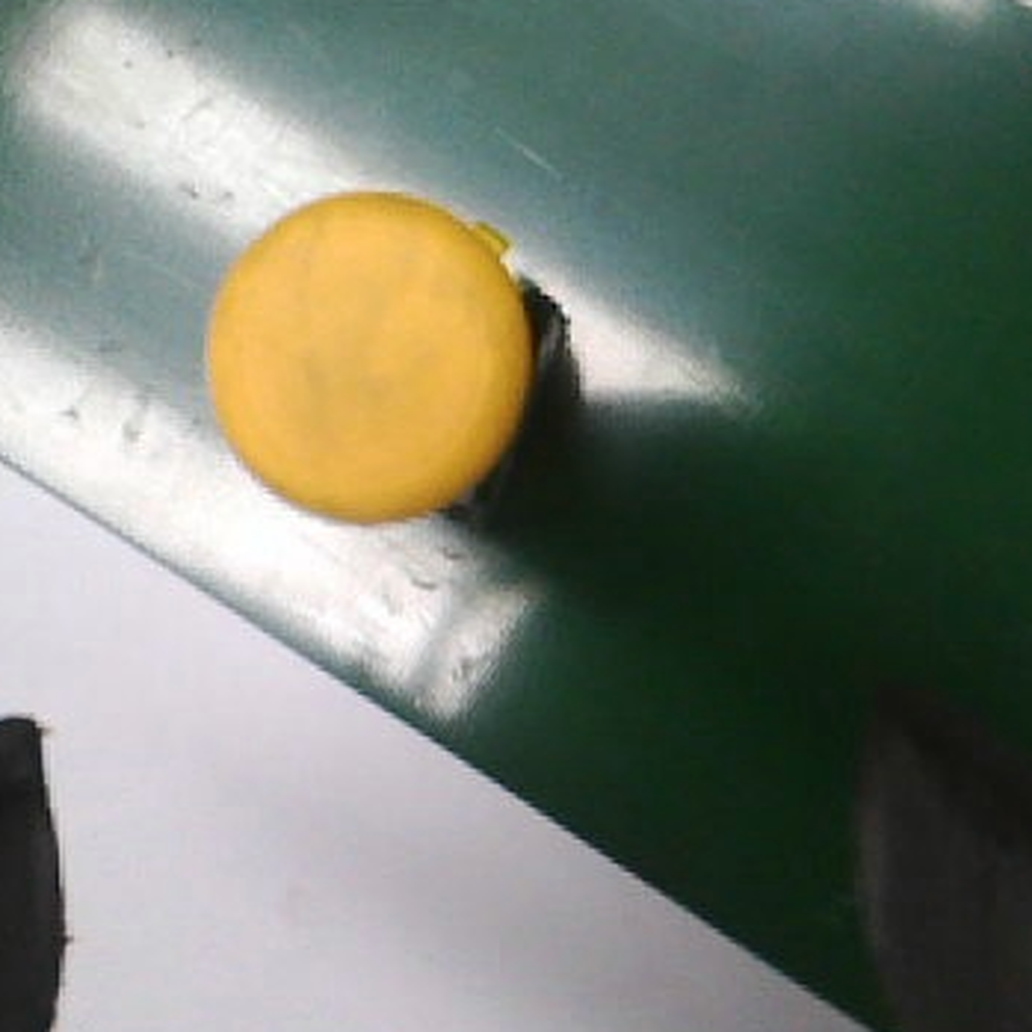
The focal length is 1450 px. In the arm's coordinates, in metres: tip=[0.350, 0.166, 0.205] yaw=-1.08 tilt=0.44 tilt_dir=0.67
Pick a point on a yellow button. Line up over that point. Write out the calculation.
Yellow button: at (371, 326)
Spot straight below the gripper: (535, 670)
Gap right in the image ≈ -0.014 m
Gap up in the image ≈ 0.045 m
Image right, in the arm's axes = (cos(yaw), sin(yaw)) = (cos(-1.08), sin(-1.08)) = (0.471, -0.882)
Image up, in the arm's axes = (-sin(yaw), cos(yaw)) = (0.882, 0.471)
Move = gap right × image right + gap up × image up = -0.014 × (0.471, -0.882) + 0.045 × (0.882, 0.471) = (0.033, 0.034) m
Goal = tip + move = (0.350, 0.166) + (0.033, 0.034) = (0.383, 0.200) m
Distance to move = √(0.033² + 0.034²) = 0.047 m
Lined up before moving (within 0.02 m)? 0.047 ≥ 0.02, so no
